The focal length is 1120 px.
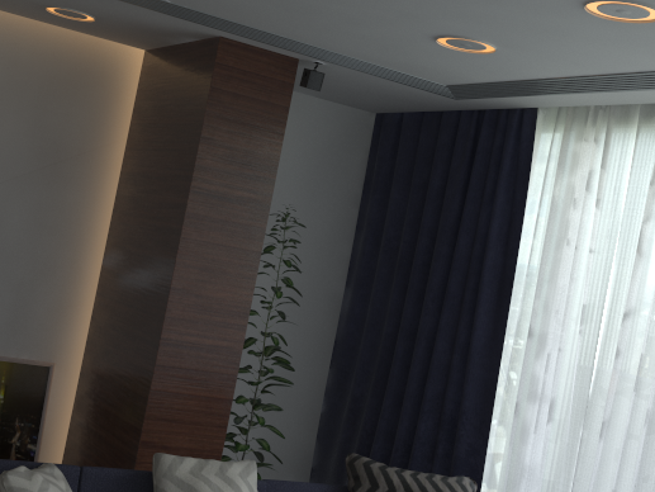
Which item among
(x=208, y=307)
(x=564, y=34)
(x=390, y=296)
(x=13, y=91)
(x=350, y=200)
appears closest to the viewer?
(x=564, y=34)

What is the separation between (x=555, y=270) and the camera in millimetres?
5681

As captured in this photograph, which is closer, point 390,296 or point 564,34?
point 564,34

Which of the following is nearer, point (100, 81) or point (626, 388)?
point (626, 388)

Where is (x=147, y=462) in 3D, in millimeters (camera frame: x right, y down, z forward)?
(-878, 1051, 5484)

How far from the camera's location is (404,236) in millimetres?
6664

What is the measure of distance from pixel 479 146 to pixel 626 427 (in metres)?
1.82

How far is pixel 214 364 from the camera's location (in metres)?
5.62

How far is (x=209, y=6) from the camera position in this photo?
4839mm

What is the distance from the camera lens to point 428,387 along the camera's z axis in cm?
620

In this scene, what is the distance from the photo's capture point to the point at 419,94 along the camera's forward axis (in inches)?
240

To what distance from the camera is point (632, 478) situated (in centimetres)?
507

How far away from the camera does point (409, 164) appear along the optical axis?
6.80 meters

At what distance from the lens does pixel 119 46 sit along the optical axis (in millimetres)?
6427

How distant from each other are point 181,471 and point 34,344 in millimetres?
2238

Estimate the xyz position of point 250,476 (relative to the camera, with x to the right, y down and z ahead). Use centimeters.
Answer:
(-31, 93, 457)

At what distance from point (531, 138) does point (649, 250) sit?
3.41ft

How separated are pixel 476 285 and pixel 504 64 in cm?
158

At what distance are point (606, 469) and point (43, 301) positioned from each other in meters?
3.19

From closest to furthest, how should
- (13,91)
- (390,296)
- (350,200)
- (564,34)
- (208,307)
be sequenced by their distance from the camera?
(564,34) < (208,307) < (13,91) < (390,296) < (350,200)

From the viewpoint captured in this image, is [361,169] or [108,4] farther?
[361,169]

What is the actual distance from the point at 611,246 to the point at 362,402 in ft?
6.82

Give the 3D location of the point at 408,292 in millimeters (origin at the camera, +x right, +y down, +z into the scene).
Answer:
(468, 266, 6505)
